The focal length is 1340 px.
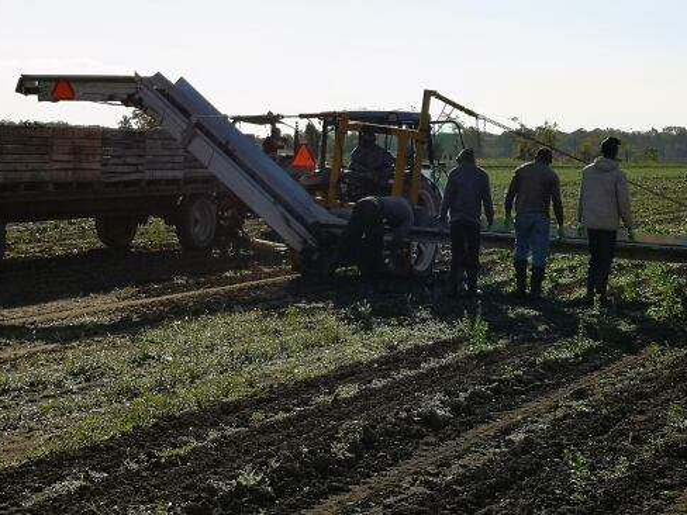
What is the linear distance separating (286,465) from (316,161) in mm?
11914

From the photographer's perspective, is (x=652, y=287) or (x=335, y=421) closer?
(x=335, y=421)

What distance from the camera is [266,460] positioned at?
748 cm

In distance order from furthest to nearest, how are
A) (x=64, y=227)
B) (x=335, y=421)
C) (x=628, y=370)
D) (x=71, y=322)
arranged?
(x=64, y=227)
(x=71, y=322)
(x=628, y=370)
(x=335, y=421)

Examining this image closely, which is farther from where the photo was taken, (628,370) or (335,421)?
(628,370)

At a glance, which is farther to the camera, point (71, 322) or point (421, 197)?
point (421, 197)

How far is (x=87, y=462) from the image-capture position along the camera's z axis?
24.7ft

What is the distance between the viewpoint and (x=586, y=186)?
553 inches

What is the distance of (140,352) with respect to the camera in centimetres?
1098

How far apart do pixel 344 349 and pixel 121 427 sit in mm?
3184

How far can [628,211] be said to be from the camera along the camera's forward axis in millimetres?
13910

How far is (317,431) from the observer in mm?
8195

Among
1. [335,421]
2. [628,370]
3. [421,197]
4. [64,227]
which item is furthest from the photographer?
[64,227]

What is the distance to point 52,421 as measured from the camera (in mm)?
8640

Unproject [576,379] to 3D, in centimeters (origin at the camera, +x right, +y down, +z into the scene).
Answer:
(173, 91, 986)

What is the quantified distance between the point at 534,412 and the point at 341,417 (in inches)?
49.9

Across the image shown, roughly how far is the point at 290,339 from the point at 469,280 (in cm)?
374

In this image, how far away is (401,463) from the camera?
750cm

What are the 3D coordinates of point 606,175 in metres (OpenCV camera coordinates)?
(2.76, -0.87, 13.94)

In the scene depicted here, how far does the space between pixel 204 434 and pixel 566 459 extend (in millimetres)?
2198

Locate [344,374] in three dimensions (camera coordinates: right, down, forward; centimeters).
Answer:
(1, 88, 1000)

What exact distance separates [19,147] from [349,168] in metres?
4.33

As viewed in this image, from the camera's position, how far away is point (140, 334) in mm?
12245
